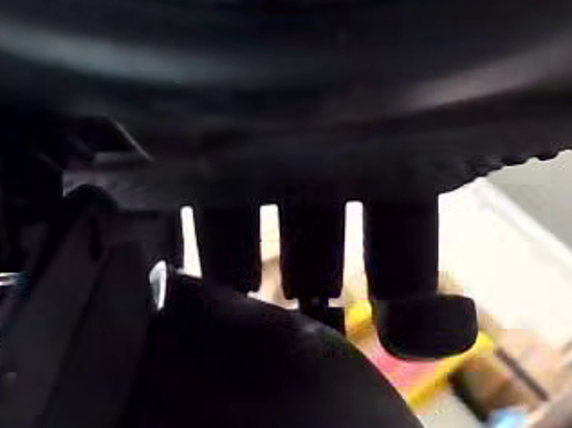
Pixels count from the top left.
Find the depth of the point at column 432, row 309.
0.137 m
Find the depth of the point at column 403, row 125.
0.064 m
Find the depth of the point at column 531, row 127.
0.070 m
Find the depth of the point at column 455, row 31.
0.056 m
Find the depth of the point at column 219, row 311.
0.088 m
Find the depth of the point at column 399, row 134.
0.066 m
